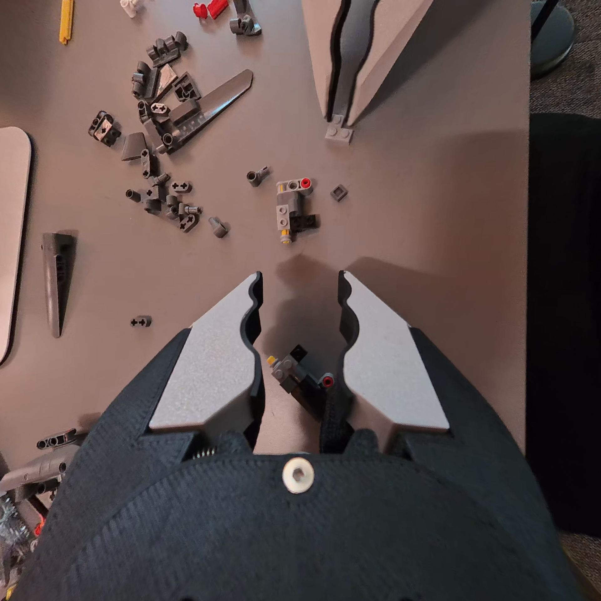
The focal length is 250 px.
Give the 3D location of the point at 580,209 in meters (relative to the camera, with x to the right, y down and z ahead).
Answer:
(0.272, -0.088, 0.245)

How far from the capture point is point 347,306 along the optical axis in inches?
4.06

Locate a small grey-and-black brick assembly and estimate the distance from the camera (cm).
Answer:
(300, 374), 14.6 cm

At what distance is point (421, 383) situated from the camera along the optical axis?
0.07m

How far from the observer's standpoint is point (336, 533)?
0.04m

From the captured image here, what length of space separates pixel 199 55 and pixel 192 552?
284mm

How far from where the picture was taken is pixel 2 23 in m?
0.25

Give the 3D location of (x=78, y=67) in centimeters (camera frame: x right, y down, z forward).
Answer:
(-19.8, -20.8, 22.5)

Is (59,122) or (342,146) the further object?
(59,122)

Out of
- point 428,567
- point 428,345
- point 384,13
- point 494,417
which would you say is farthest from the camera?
point 384,13

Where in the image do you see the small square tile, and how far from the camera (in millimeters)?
[339, 193], 162 millimeters

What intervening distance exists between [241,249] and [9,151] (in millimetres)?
259

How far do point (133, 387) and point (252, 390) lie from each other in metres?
0.03

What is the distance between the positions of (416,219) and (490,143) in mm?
57

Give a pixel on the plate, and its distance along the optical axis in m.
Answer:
[339, 134], 0.164 m

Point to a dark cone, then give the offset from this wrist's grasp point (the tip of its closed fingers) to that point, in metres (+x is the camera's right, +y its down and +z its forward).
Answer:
(57,279), offset (-0.198, -0.001, 0.053)

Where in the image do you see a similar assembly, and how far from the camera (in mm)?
[292, 208], 158 mm

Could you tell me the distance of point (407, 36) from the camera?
0.399ft

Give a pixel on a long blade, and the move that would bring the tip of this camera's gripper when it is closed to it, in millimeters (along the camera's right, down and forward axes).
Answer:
(227, 93), offset (-54, -136, 33)

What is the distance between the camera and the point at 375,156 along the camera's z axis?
0.16 metres

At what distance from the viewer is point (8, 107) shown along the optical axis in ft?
0.80

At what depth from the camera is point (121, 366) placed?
0.639 ft

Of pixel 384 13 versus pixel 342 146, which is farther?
pixel 342 146
